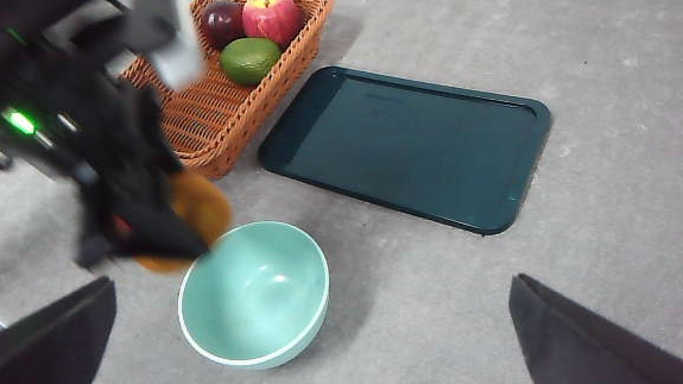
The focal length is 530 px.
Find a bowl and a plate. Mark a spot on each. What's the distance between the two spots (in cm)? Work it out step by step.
Bowl: pixel (254, 290), depth ≈ 46.4 cm
Plate: pixel (404, 149), depth ≈ 53.5 cm
Gap in the image plane ≈ 18.9 cm
Depth gap = 53.5 - 46.4 = 7.1 cm
Distance = √(gap in the image plane² + depth gap²) = √(18.9² + 7.1²) = 20.2 cm
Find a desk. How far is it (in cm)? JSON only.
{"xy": [588, 23], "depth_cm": 59.6}
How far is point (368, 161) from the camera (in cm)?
53.5
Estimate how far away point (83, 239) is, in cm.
29.3
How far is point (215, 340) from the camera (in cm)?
42.0
